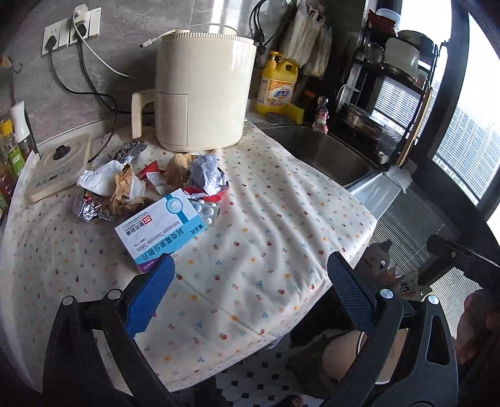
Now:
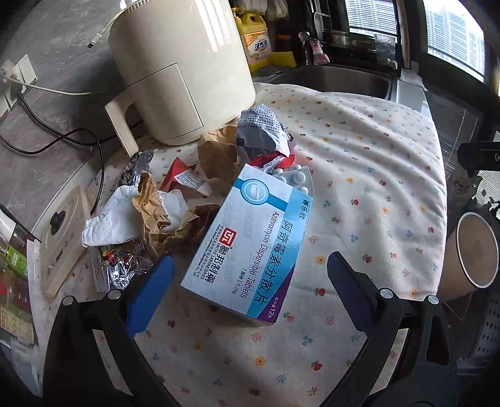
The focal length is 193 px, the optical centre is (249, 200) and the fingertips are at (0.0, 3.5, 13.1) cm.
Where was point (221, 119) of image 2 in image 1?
[203, 146]
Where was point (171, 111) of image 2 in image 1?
[170, 125]
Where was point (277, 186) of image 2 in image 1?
[188, 208]
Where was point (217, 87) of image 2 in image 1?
[210, 123]
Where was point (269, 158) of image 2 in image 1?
[197, 191]
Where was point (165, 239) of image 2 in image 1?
[121, 205]
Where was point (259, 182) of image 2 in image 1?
[179, 202]
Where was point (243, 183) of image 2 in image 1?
[171, 197]
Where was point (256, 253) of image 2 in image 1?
[155, 234]
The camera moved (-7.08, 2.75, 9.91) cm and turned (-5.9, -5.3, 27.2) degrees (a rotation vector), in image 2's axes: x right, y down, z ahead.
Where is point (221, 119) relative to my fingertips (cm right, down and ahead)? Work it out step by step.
Match in image 1: (203, 146)
Lens distortion: too large to triangulate
Estimated depth ≈ 29.1 cm
Right of the camera ≈ -4.6 cm
Down from the camera ≈ -13.2 cm
From the fingertips = (right, down, depth) - fingertips = (-4.6, -13.2, 29.1) - (0.0, 3.5, 13.1) = (-4.6, -16.7, 16.0) cm
Would closing now pinch that exact spot? no
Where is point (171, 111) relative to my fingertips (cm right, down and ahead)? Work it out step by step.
Match in image 1: (170, 125)
Lens distortion: too large to triangulate
Estimated depth ≈ 24.3 cm
Right of the camera ≈ -11.4 cm
Down from the camera ≈ -13.0 cm
From the fingertips = (right, down, depth) - fingertips = (-11.4, -13.0, 24.3) - (0.0, 3.5, 13.1) = (-11.4, -16.5, 11.2) cm
Would closing now pinch that exact spot? no
